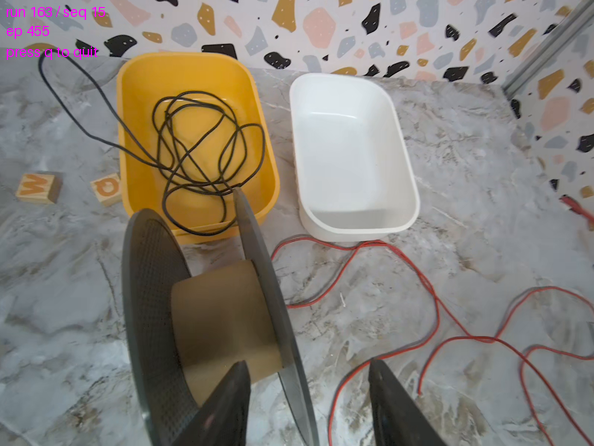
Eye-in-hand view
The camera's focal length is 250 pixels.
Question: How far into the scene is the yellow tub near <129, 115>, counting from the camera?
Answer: about 318 millimeters

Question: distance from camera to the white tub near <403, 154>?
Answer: about 354 millimeters

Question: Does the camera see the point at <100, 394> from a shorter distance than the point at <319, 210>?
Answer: yes

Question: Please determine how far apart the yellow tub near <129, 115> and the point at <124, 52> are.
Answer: about 199 millimeters

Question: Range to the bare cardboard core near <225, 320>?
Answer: about 165 millimeters

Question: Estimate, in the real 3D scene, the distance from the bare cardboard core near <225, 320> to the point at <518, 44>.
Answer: about 743 millimeters

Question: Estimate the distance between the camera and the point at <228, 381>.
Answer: about 77 millimeters

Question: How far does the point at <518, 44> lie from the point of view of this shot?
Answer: about 515 millimeters

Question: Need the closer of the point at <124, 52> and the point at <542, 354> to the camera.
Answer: the point at <542, 354>

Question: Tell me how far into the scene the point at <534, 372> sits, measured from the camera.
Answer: about 327 millimeters

